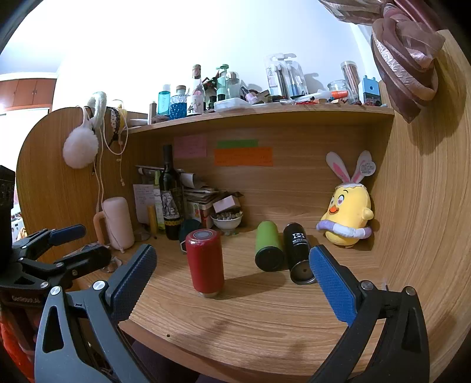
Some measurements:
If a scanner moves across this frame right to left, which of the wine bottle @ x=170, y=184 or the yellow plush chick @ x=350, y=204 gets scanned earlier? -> The yellow plush chick
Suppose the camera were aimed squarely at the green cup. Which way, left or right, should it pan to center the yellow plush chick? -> Right
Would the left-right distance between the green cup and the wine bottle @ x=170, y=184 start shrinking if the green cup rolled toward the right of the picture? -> No
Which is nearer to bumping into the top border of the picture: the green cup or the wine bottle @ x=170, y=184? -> The wine bottle
